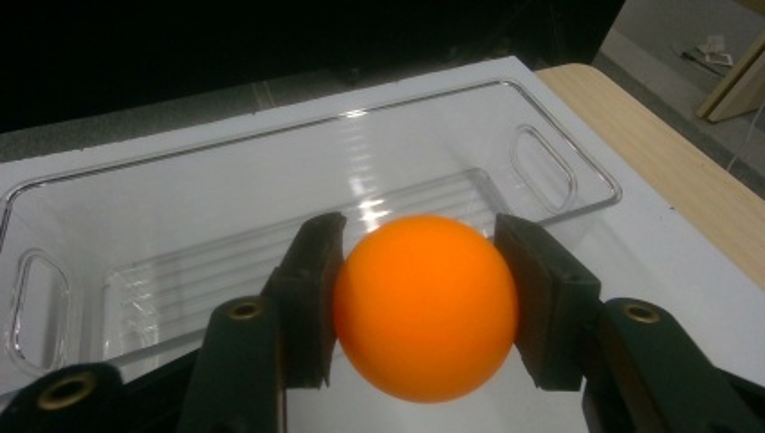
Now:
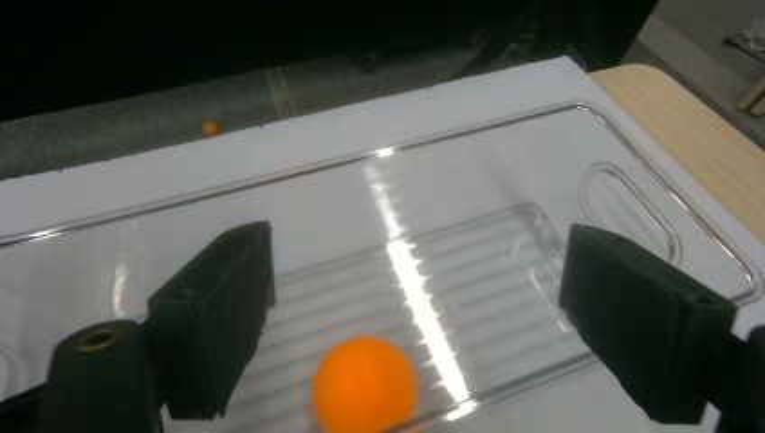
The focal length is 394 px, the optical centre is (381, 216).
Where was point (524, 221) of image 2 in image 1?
[472, 181]
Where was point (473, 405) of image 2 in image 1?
hidden
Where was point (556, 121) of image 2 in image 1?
[487, 93]
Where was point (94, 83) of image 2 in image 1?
[86, 98]
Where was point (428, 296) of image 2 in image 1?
hidden
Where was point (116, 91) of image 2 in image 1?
[107, 105]
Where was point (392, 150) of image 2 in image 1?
[358, 112]
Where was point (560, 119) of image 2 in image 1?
[490, 92]
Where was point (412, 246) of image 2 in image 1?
[381, 201]
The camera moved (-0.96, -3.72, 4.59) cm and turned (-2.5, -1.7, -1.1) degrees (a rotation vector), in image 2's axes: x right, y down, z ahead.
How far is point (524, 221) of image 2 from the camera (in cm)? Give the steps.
Same point in image 1: (472, 181)
Lens distortion: small
Without the rotation = (472, 181) rotated by (2.5, 1.7, 1.1) degrees = (486, 165)
Shift in y = 165 − 221 = -56 px
Pixels from centre = 165 − 216 = -51 px
Depth = (focal length × move down − pixels from centre × move ahead) ÷ shift = (394 × (-3.72) − (-51) × 4.59) ÷ (-56) = (-1465.68 − (-234.09)) ÷ (-56) = -1231.59 ÷ (-56) = 22.0 cm
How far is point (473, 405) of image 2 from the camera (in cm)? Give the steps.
Same point in image 1: hidden, so can't triangulate
Depth ≈ 17.1 cm
